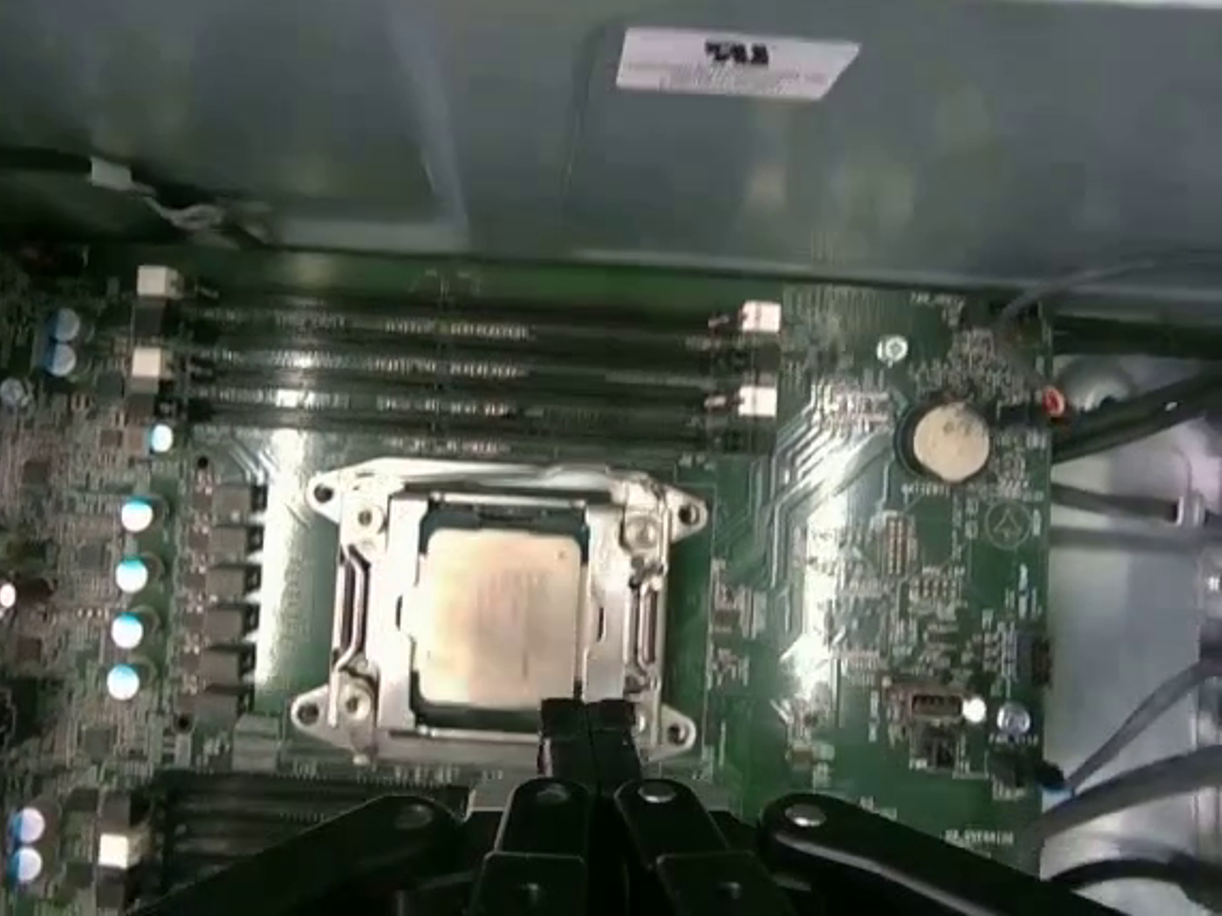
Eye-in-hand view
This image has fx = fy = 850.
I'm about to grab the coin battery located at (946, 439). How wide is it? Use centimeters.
Roughly 2.4 cm.

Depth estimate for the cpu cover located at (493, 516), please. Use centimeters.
Roughly 21.5 cm.

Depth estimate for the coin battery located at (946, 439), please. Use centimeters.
Roughly 21.7 cm.

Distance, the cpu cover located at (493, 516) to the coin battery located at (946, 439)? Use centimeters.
Roughly 11.8 cm.

